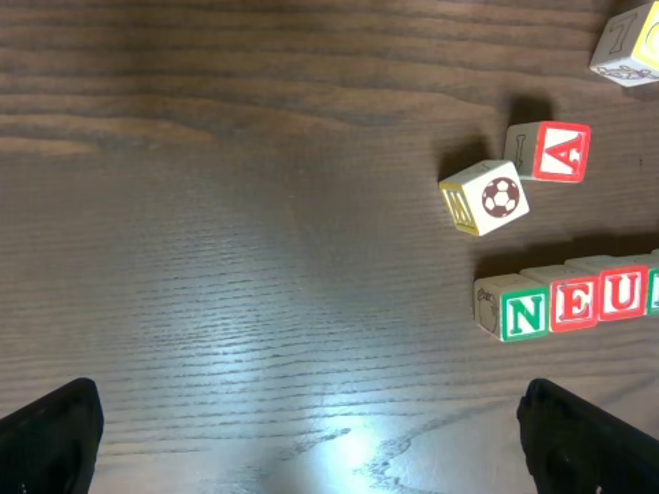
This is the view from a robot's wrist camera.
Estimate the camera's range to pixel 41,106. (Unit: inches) 9 inches
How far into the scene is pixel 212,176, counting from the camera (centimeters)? 24 centimeters
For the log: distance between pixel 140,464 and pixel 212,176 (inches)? 7 inches
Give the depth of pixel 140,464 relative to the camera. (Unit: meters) 0.26 meters
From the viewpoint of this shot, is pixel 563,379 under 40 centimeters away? Yes
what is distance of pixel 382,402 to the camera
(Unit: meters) 0.28 meters
